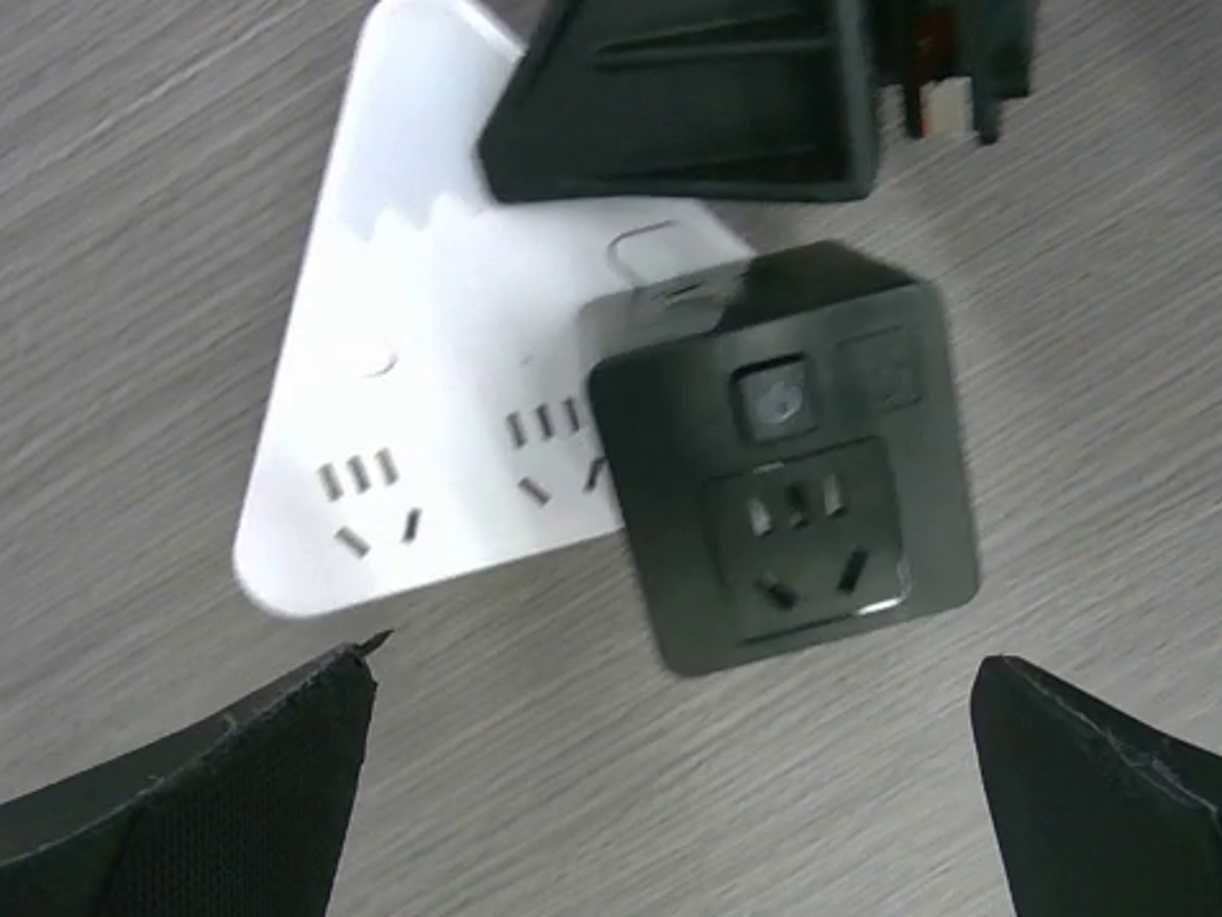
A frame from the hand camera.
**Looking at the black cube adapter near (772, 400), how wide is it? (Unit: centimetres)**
6 centimetres.

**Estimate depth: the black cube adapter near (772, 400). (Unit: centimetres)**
16 centimetres.

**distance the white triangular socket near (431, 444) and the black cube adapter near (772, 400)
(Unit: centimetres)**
9 centimetres.

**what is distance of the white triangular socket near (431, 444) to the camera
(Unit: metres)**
0.21 metres.

